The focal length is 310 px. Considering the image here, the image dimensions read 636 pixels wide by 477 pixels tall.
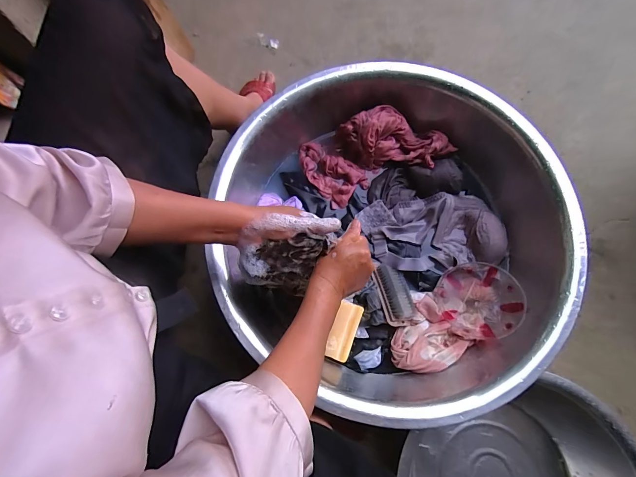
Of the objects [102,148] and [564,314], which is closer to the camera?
[102,148]

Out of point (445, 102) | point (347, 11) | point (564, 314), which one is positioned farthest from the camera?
point (347, 11)

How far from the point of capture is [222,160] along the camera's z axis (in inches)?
22.07

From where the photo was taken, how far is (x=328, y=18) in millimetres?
969

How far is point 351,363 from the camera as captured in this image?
58.3 centimetres

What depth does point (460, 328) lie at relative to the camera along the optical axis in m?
0.60

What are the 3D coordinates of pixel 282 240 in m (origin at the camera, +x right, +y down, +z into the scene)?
(-0.049, 0.003, 0.425)

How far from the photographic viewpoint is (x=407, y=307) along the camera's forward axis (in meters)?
0.59

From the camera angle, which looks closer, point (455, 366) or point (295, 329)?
point (295, 329)

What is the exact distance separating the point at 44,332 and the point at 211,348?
0.48 metres

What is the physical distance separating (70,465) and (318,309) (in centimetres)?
27.5

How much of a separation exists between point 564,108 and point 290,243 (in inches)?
35.74

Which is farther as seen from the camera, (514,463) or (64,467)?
(514,463)

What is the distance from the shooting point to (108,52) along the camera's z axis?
13.96 inches

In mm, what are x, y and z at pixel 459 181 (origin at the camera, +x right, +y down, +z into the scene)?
(294, -118, 662)

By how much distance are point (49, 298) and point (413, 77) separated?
0.69 metres

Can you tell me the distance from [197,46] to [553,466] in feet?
4.47

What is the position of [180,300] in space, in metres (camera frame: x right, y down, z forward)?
(-0.150, 0.068, 0.338)

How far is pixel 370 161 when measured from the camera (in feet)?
2.25

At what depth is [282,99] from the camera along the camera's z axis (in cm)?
60.7

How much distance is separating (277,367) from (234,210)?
7.73 inches

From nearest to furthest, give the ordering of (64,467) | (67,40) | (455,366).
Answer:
(64,467) → (67,40) → (455,366)

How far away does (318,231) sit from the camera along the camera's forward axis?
1.400 ft
